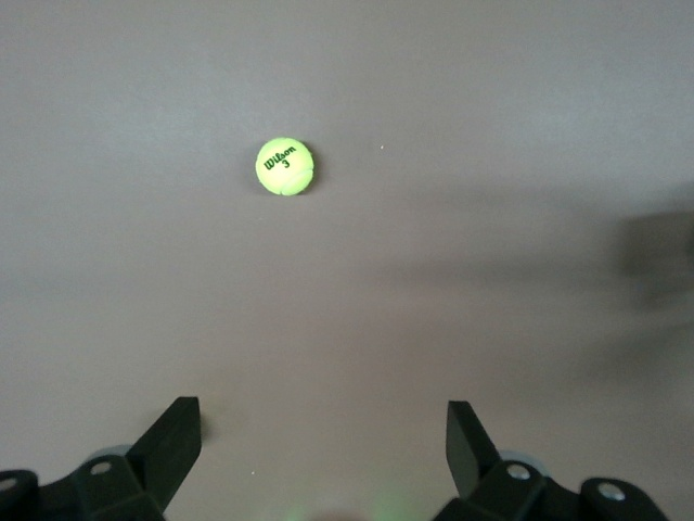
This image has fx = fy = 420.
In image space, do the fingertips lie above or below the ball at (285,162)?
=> below
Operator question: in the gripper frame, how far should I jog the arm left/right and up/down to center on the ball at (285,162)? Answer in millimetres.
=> 64 millimetres to the left, then 151 millimetres up
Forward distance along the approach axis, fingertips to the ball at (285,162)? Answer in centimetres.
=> 33.0 centimetres
